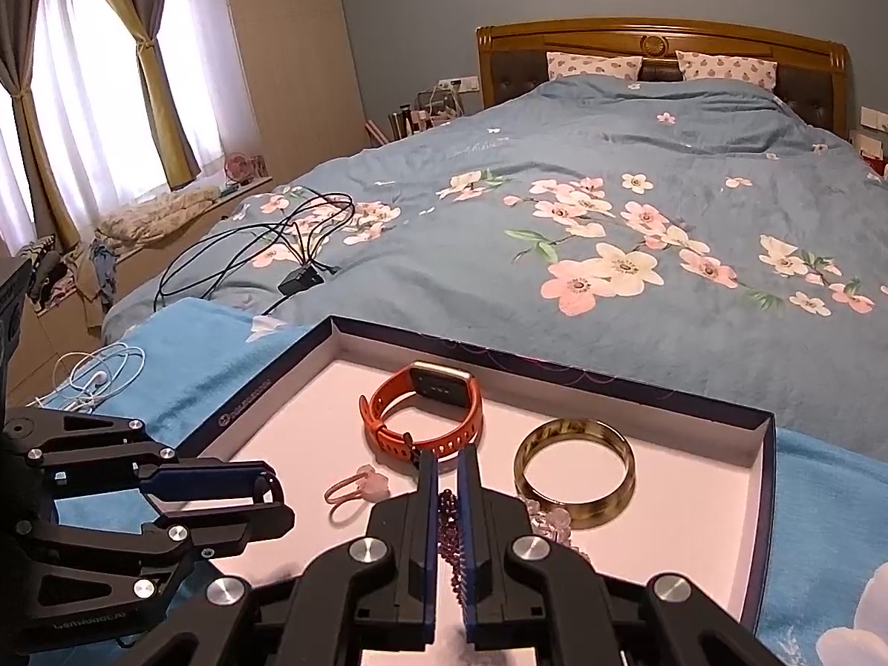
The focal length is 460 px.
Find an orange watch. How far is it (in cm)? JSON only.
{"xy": [442, 384], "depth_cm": 26.6}
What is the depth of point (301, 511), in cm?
22.7
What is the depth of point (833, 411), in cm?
28.9
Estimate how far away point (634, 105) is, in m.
1.376
